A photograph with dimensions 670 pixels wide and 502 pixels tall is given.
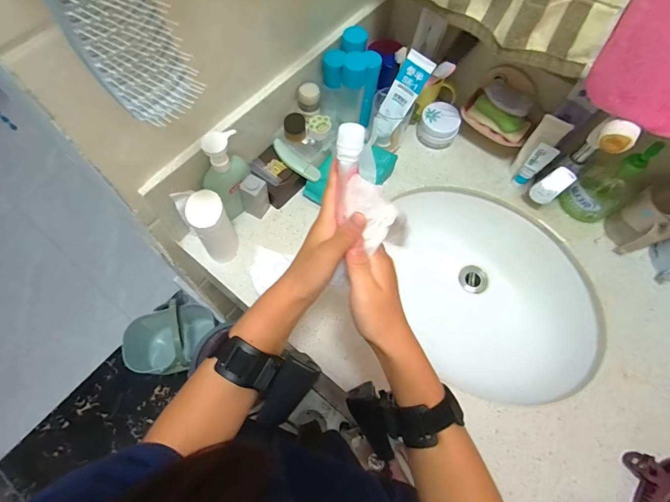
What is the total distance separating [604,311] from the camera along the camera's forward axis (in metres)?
0.638

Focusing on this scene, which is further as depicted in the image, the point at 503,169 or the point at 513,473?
the point at 503,169

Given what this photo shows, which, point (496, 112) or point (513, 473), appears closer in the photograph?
point (513, 473)

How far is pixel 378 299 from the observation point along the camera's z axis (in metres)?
0.318

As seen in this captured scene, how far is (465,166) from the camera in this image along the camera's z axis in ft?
2.438

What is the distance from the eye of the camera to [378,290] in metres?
0.317

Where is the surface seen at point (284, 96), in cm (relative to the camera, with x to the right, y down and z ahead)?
(-8.7, -25.9, 62.2)

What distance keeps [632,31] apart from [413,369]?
0.423 meters

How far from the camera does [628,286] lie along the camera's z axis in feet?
2.178

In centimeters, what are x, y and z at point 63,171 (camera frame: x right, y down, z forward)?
(-118.4, -34.6, 154.1)

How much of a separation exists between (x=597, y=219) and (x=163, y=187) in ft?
2.449

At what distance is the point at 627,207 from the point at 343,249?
60.1cm

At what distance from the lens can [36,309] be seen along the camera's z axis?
1.418 meters

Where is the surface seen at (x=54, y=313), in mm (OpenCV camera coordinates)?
(-1137, 255, 1416)

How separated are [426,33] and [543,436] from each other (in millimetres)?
678

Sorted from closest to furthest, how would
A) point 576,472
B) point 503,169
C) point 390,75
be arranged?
point 576,472 < point 390,75 < point 503,169

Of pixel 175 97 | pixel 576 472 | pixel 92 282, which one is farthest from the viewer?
pixel 92 282

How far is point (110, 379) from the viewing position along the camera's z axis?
125.8 centimetres

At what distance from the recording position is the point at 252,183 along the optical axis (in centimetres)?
59.6

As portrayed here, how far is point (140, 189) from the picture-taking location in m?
0.498

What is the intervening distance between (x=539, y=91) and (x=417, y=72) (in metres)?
0.231

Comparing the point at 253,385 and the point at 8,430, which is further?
the point at 8,430

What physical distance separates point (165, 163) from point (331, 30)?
362 mm
